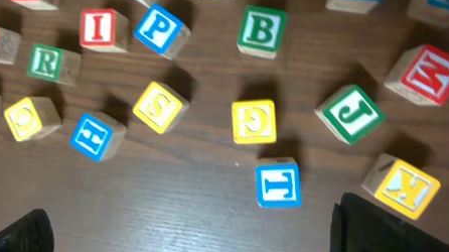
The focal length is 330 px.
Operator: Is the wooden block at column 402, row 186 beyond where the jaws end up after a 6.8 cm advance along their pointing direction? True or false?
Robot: True
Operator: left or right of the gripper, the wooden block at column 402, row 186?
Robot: right
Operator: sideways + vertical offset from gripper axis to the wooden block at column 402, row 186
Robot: Right: 14.4 cm and down: 6.4 cm
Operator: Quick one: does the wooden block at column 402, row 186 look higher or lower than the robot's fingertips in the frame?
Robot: Higher
